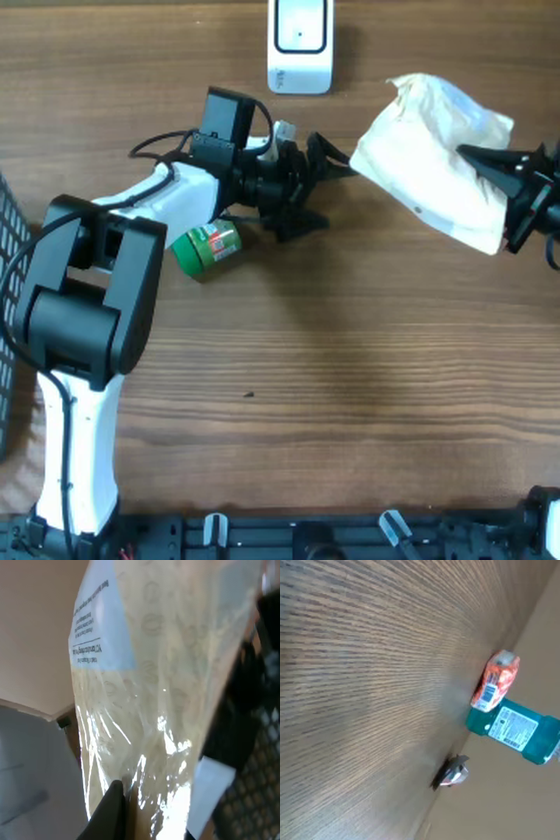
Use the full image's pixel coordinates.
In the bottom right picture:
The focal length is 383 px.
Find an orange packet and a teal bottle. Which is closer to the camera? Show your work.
Orange packet: pixel (498, 677), depth: about 46.1 cm
Teal bottle: pixel (516, 729), depth: about 54.7 cm
Depths: 46.1 < 54.7
Answer: orange packet
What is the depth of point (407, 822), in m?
0.561
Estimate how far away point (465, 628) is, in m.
0.272
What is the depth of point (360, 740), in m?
0.188
